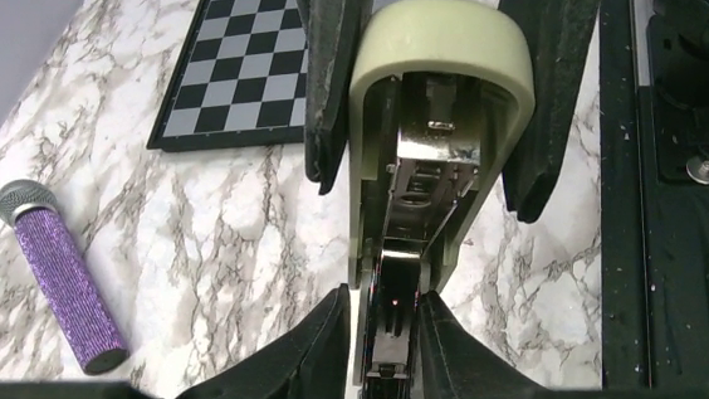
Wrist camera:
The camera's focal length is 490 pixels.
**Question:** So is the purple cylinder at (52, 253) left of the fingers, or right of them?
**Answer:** Left

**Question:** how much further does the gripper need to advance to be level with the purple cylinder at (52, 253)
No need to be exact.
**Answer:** ~20 cm

